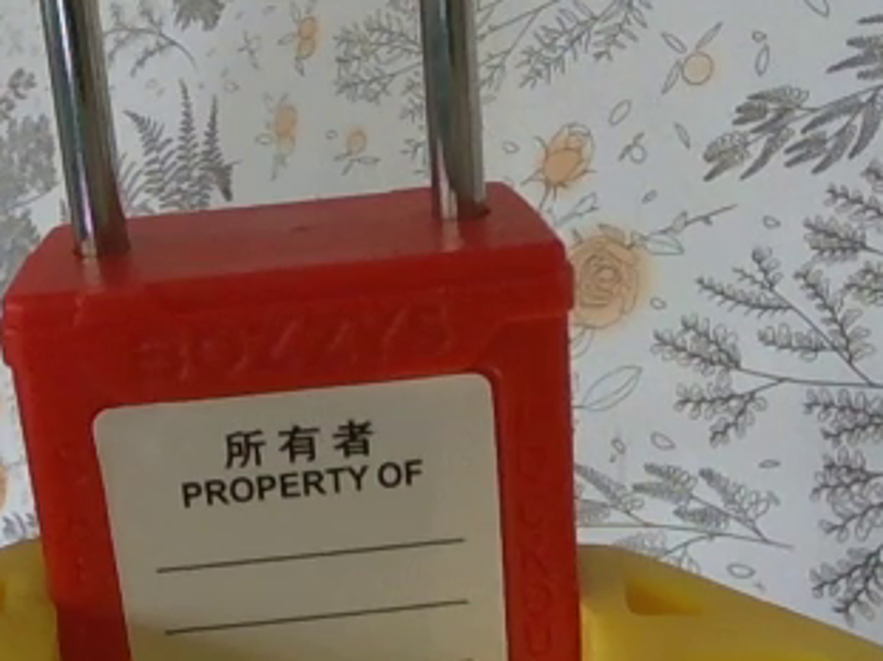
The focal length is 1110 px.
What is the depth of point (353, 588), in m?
0.080
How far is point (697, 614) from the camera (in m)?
0.079
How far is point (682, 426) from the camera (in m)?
0.290
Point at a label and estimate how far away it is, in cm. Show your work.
Position in the image: (316, 605)
Edge pixels: (119, 598), (503, 560)
Size in the image = √((503 − 119)² + (598 − 560)²) = 386 px
Real size ≈ 2.8 cm
Distance from the camera = focal length × real size ÷ size in the image = 1110 × 2.8 ÷ 386 = 8.1 cm
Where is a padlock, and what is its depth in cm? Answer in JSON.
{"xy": [273, 336], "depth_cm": 7.4}
